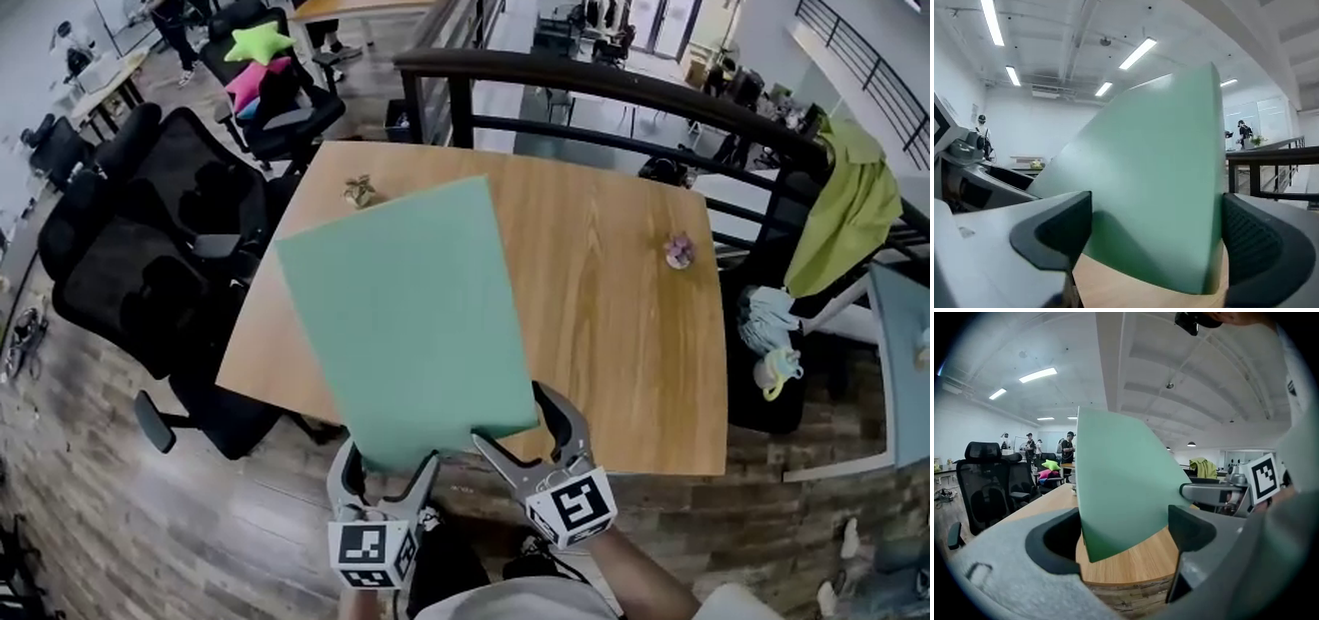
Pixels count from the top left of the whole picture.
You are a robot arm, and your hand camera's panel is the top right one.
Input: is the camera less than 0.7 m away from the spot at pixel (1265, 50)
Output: No
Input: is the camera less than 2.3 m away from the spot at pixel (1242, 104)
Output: No
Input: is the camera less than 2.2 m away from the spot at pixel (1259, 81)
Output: No
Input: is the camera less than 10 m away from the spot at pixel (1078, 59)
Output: Yes
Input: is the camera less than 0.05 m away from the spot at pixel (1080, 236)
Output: No
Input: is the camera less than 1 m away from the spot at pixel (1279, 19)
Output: No
